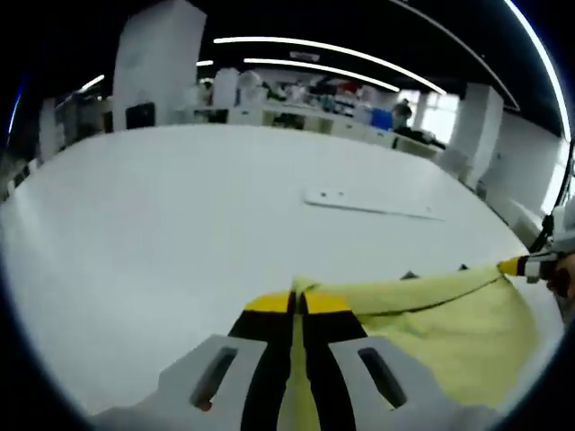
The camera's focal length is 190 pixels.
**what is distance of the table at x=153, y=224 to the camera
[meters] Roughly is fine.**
0.18 meters

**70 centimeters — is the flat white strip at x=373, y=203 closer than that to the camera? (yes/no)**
yes

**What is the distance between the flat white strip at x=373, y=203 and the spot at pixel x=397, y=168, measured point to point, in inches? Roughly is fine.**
13 inches

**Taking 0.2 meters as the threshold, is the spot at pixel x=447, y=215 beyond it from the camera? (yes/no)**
yes

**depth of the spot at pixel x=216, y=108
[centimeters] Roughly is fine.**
179 centimeters

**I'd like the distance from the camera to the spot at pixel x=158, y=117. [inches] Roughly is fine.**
66 inches

